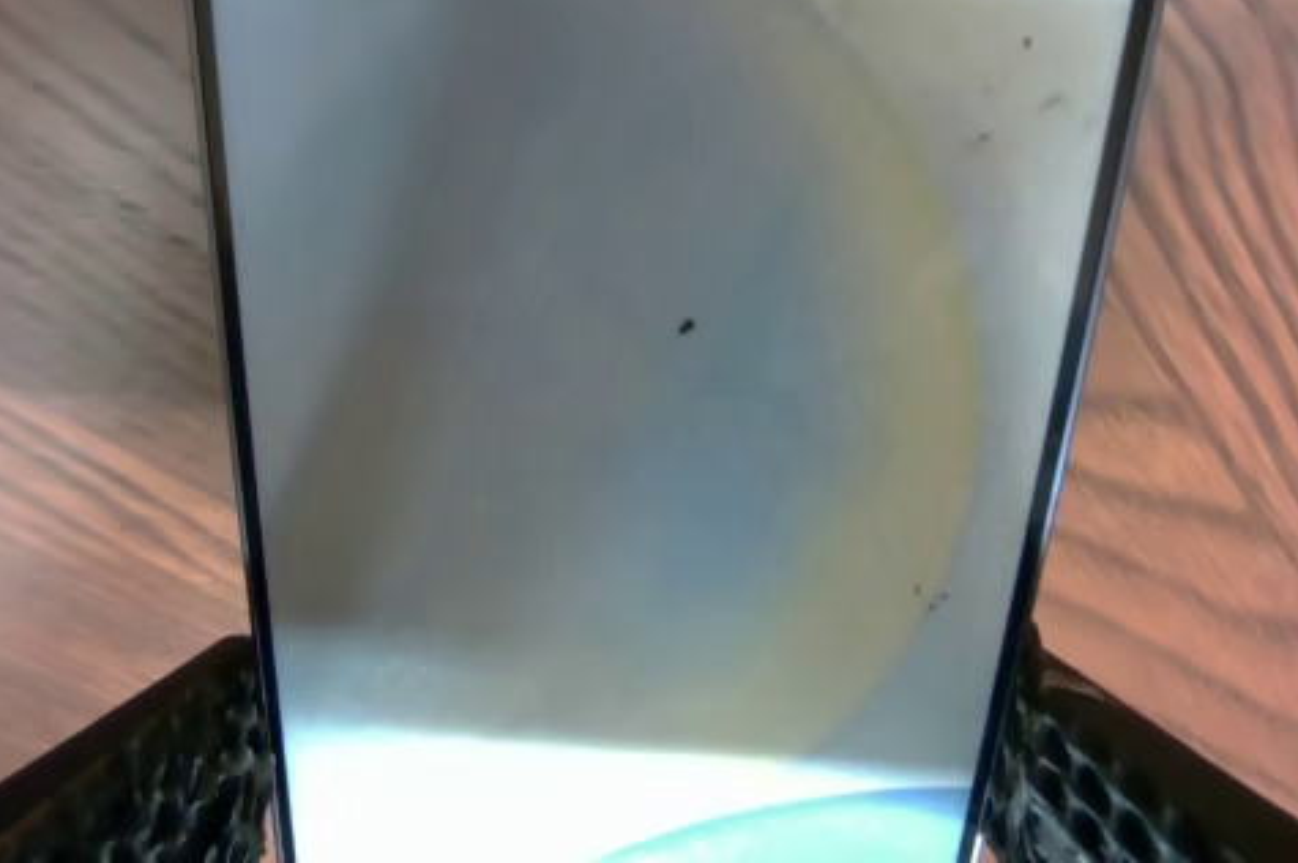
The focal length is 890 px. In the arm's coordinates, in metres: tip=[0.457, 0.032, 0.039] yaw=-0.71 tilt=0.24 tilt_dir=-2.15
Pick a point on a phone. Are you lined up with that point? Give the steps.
Phone: at (665, 143)
Going straight down, the gripper lands at: (638, 686)
Error right in the picture ≈ 0.003 m
Error up in the picture ≈ 0.054 m
Picture right, in the arm's axes = (cos(yaw), sin(yaw)) = (cos(-0.71), sin(-0.71)) = (0.758, -0.652)
Picture up, in the arm's axes = (-sin(yaw), cos(yaw)) = (0.652, 0.758)
Move = error right × picture right + error up × picture up = 0.003 × (0.758, -0.652) + 0.054 × (0.652, 0.758) = (0.037, 0.039) m
Goal = tip + move = (0.457, 0.032) + (0.037, 0.039) = (0.494, 0.071) m
Length of the move = √(0.037² + 0.039²) = 0.054 m
Lined up (within 0.02 m)? 0.054 ≥ 0.02, so no
